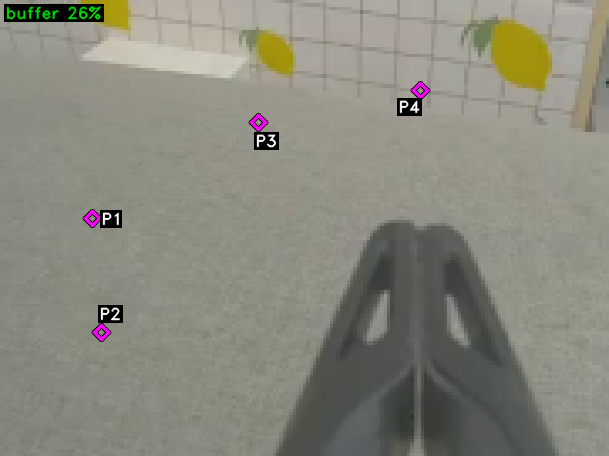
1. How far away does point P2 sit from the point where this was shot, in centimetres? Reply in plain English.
The distance between the lens and point P2 is 33.2 centimeters.
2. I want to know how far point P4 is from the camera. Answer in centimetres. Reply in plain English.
Seen from the camera, point P4 lies at a depth of 100.8 centimeters.
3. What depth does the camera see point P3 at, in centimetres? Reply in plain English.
The image puts point P3 at a depth of 48.1 centimeters.
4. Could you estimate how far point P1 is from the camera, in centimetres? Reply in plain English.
The range from the camera to point P1 is 39.2 centimeters.
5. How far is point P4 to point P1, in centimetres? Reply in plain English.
Straight-line distance, point P4 to point P1: 69.2 centimeters.
